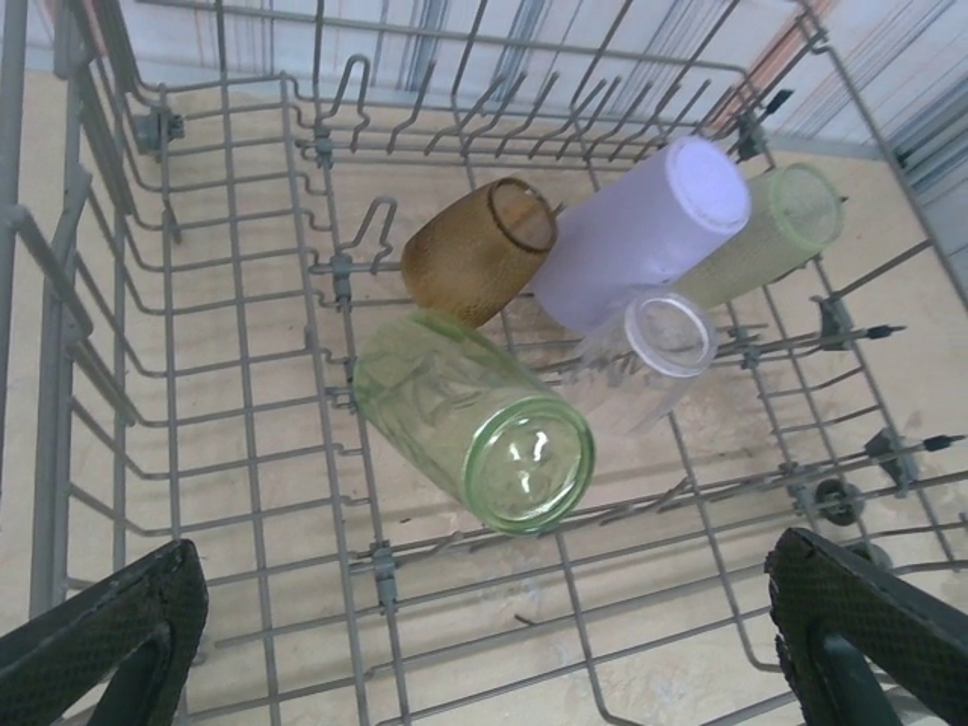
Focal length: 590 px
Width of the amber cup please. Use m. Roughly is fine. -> ~0.06 m.
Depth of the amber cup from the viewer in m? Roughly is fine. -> ~0.33 m.
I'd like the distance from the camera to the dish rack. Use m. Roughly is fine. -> ~0.37 m.
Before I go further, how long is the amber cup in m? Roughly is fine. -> ~0.09 m.
